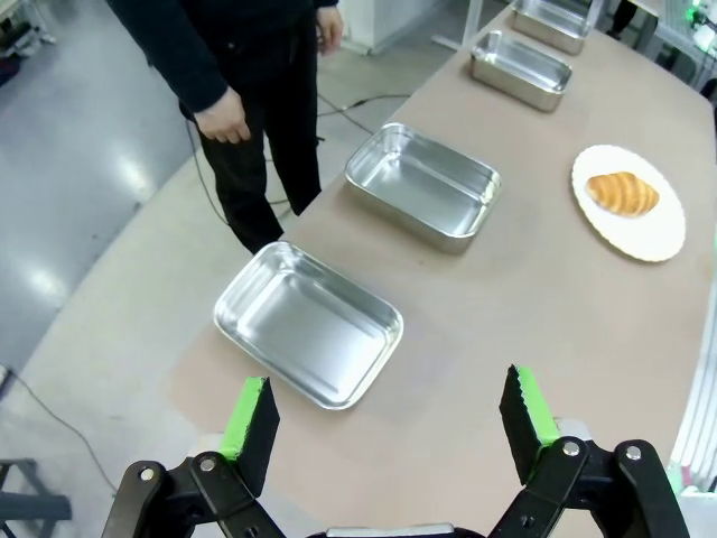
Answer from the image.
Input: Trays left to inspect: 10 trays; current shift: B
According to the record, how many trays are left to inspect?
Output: There are 10 trays left to inspect.
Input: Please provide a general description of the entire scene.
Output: A robotic gripper with black and green jaws is positioned over a beige table holding several metal trays and a croissant on a white plate. A person in dark clothing stands beside the table, and cables lie on the floor behind.
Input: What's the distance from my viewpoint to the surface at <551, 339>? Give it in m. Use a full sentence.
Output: The z-distance from the camera to the surface at <551, 339> is 0.46 m.
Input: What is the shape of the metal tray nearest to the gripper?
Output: Rectangular with rounded corners.
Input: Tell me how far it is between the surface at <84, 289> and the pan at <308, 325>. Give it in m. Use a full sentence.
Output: From the surface at <84, 289> to the pan at <308, 325> it is 1.53 m.
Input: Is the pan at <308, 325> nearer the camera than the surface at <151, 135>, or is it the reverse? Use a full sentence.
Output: Of the pan at <308, 325> and the surface at <151, 135>, nearest the camera position is the pan at <308, 325>.
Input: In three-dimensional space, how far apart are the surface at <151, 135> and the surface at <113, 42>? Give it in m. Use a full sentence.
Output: The segment joining the surface at <151, 135> and the surface at <113, 42> has a length of 1.39 m.
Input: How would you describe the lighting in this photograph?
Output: Bright indoor lighting.
